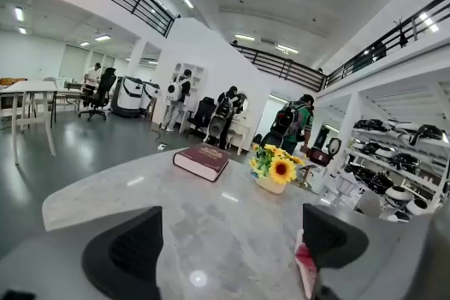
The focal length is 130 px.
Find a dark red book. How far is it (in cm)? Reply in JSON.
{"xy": [202, 162], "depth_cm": 40.9}
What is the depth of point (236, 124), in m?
3.33
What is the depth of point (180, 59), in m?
3.39
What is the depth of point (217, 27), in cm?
538.9
